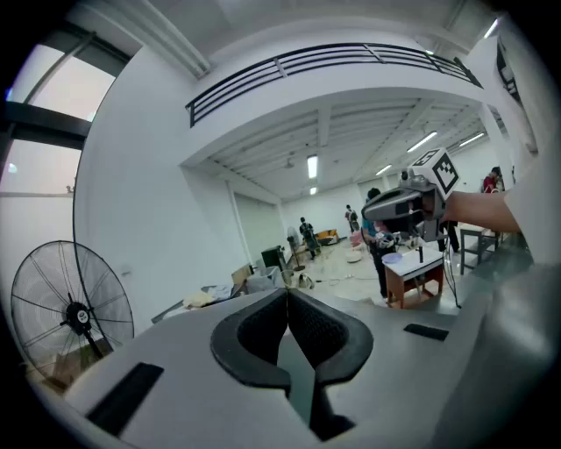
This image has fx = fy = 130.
Please estimate how far the surface at (301, 210) lies from the surface at (328, 233).
A) 1.57m B) 0.90m
Answer:
A
how far away is the surface at (333, 157) from the camera in this shot
A) 1.77m B) 0.99m C) 0.55m D) 3.17m
Answer:
D
How much is the distance from the surface at (184, 275) to the surface at (333, 157)?
A) 3.87m B) 8.96m C) 5.89m
Answer:
A
If I'm looking through this camera, how far away is the surface at (184, 275)?
A) 0.30m B) 0.15m C) 1.21m D) 0.60m
Answer:
C
